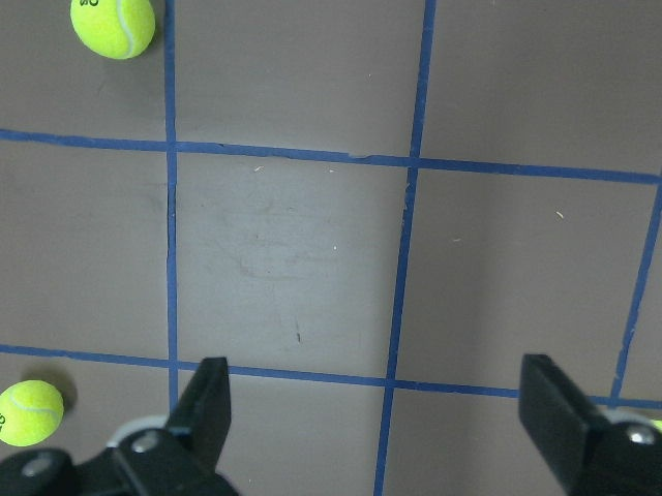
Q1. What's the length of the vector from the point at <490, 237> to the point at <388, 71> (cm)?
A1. The distance is about 18.8 cm.

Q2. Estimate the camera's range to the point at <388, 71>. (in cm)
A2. It's 44.8 cm away.

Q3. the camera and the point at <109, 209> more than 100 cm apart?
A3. No

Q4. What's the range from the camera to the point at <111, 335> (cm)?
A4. Depth: 52.6 cm.

